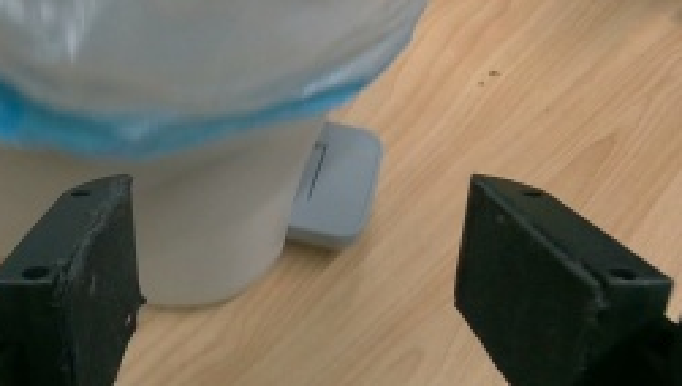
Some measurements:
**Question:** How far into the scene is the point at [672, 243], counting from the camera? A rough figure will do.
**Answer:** 33 cm.

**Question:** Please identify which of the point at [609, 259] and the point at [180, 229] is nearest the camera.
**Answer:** The point at [609, 259].

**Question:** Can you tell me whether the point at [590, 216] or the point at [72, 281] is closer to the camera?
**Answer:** The point at [72, 281].

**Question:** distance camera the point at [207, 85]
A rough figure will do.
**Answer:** 13 cm.

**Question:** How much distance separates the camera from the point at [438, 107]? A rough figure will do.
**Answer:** 37 cm.

